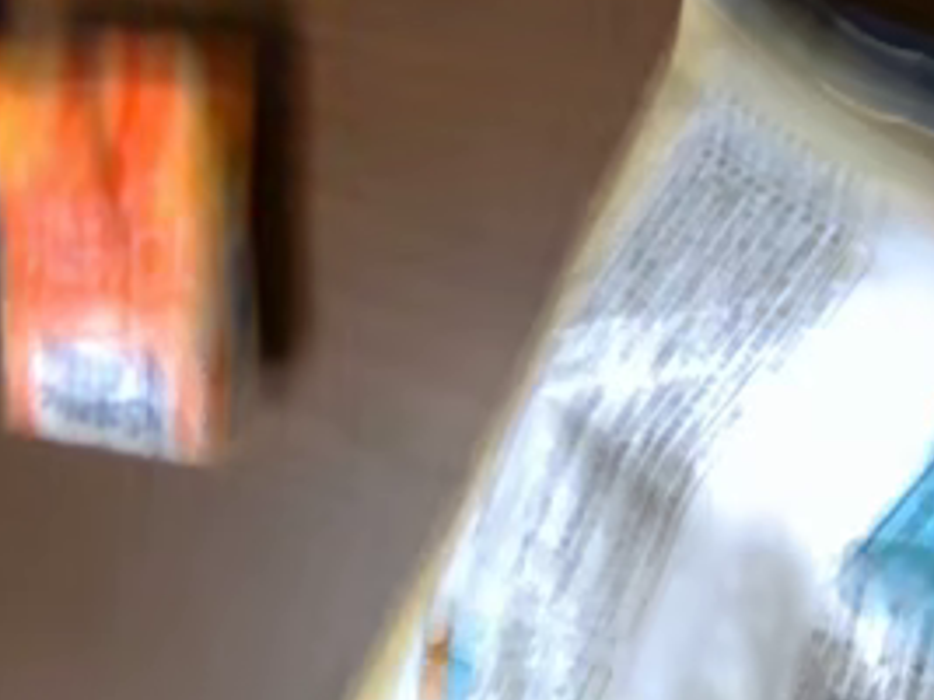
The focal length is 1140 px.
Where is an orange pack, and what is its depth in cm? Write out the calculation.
Position in the image: (117, 106)
Endpoints: (115, 33), (115, 446)
Size in the image = 446 - 33 = 413 px
Physical size ≈ 8.2 cm
Distance = focal length · physical size / size in the image = 1140 · 8.2 / 413 = 22.6 cm
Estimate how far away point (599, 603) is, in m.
0.20
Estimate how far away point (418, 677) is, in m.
0.22
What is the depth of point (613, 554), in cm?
19.7
